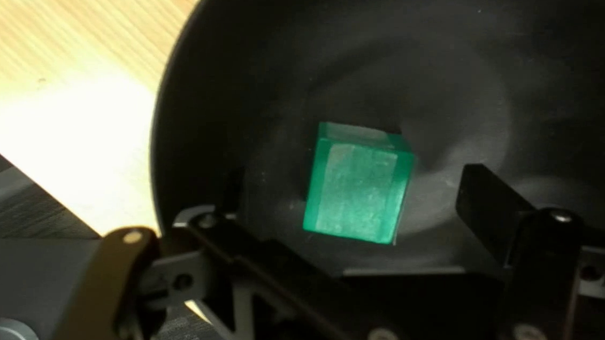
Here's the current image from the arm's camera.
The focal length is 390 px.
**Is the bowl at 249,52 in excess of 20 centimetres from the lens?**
No.

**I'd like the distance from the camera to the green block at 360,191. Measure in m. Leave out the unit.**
0.161

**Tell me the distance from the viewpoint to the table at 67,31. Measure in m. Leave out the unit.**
0.183

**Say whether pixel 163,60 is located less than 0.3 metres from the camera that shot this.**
Yes.

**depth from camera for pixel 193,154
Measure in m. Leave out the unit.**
0.148

